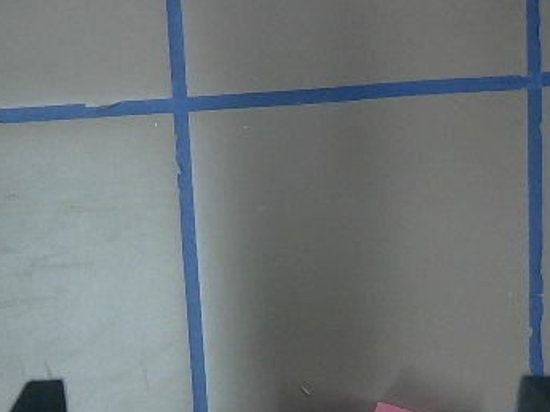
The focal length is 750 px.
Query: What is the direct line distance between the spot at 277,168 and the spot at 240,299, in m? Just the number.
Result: 0.094
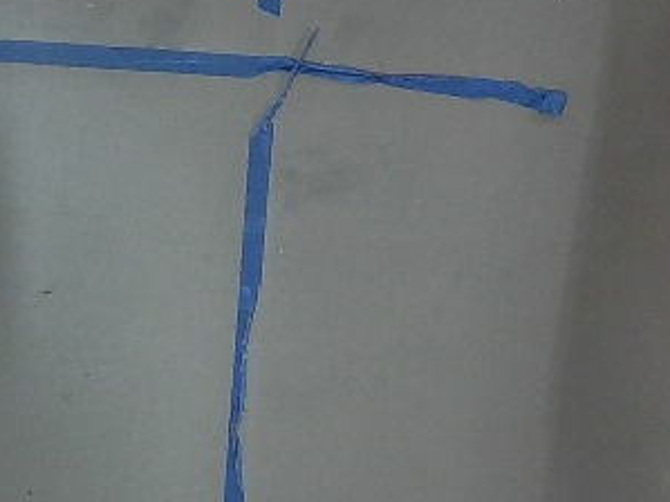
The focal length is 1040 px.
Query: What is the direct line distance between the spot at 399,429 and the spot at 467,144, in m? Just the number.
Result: 0.139
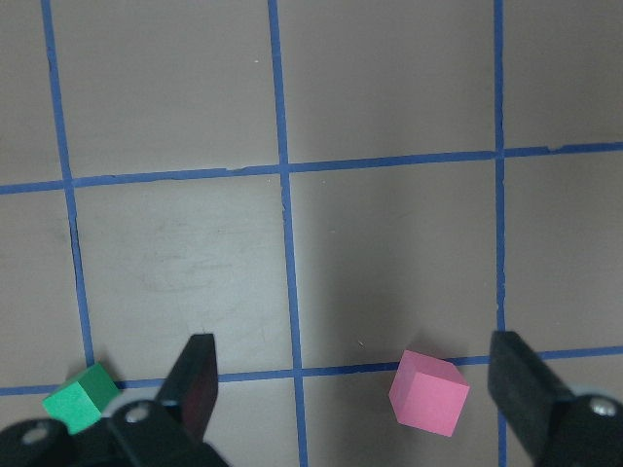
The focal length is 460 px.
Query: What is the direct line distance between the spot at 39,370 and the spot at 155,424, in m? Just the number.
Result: 0.529
